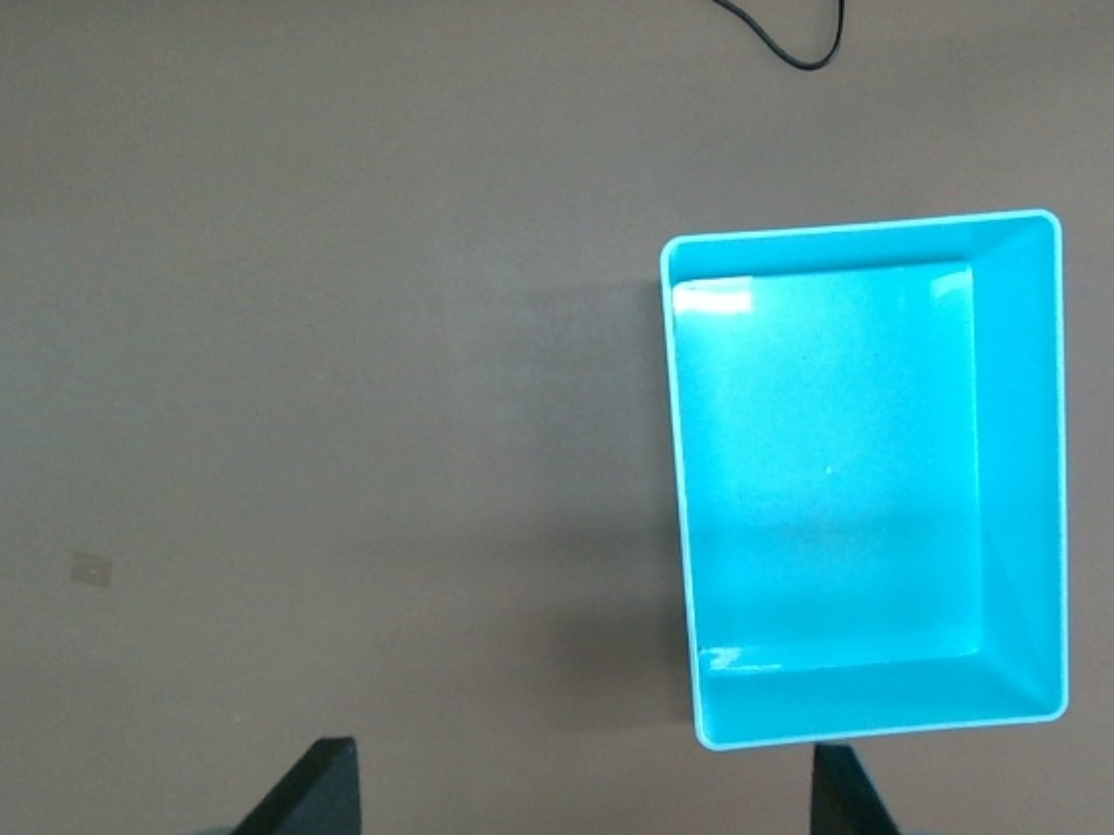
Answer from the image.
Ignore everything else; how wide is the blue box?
~255mm

